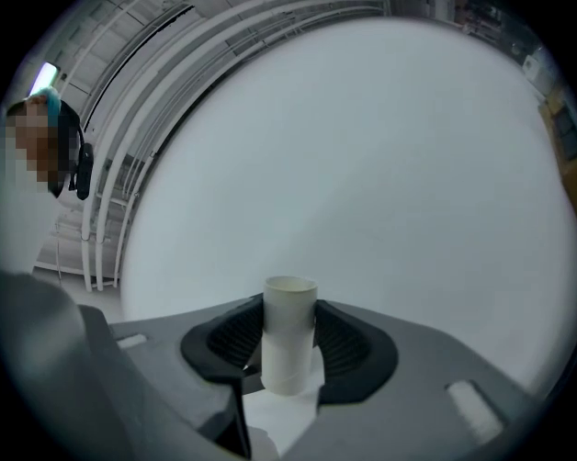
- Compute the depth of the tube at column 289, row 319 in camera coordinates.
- Roughly 89 millimetres.
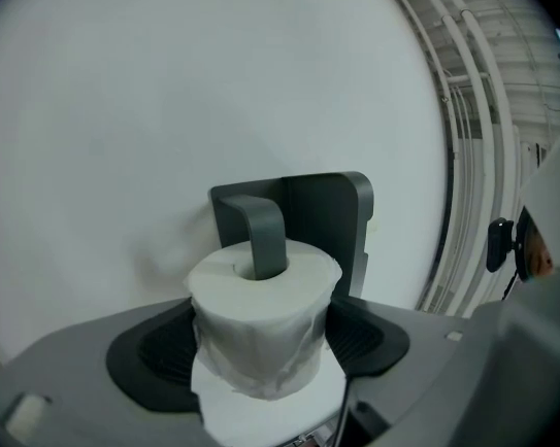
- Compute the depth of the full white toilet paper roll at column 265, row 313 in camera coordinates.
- Roughly 73 millimetres.
